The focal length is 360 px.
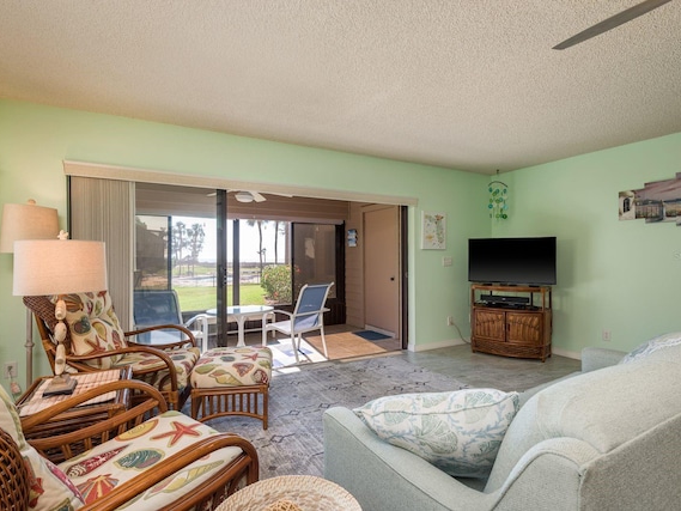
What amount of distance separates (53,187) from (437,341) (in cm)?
442

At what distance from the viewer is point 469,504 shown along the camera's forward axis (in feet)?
2.73

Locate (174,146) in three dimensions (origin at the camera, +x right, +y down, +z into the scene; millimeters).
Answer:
(-1522, -996, 3310)

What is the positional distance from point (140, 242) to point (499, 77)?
123 inches

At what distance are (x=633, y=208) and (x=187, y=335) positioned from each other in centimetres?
466

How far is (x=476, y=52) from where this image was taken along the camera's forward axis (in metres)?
2.14

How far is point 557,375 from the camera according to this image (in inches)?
147

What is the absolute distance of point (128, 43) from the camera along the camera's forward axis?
6.68 ft

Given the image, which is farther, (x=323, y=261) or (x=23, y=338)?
(x=323, y=261)

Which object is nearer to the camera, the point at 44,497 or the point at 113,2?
the point at 44,497

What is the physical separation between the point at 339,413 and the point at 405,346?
11.9 ft

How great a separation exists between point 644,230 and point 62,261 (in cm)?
497

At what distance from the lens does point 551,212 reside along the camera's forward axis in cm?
462

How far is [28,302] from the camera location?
6.63 ft

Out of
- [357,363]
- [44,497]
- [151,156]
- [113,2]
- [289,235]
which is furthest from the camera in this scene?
[289,235]

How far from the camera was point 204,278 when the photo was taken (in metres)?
3.56

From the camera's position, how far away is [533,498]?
2.24 ft

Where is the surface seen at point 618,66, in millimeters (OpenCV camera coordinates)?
(1745, -1190, 2312)

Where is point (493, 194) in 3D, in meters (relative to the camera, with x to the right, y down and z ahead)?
(2.17, -0.87, 5.19)

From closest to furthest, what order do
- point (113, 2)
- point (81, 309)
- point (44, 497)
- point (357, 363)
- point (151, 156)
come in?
point (44, 497) < point (113, 2) < point (81, 309) < point (151, 156) < point (357, 363)

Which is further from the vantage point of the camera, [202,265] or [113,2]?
[202,265]

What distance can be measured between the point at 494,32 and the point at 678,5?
2.69 ft

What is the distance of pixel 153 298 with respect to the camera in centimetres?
329
